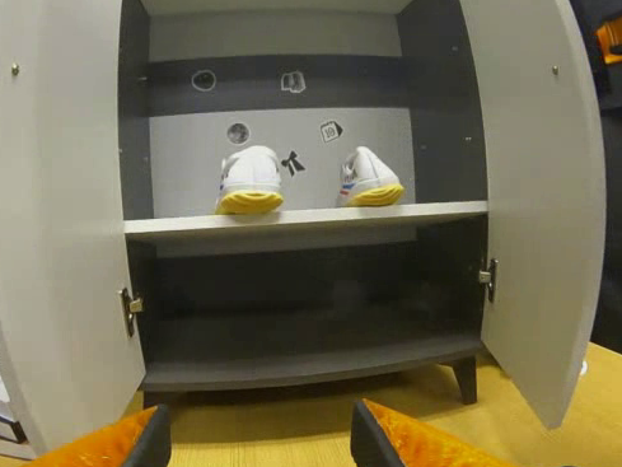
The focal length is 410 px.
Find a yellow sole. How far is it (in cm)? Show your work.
Pixel: (244, 201)
Endpoints: (219, 202), (281, 202)
Size in the image = 281 − 219 = 62 px
Actual size ≈ 6.6 cm
Distance = focal length × actual size / size in the image = 410 × 6.6 / 62 = 43.6 cm
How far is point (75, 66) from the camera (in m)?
0.32
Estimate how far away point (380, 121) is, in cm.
71.2
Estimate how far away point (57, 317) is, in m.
0.28
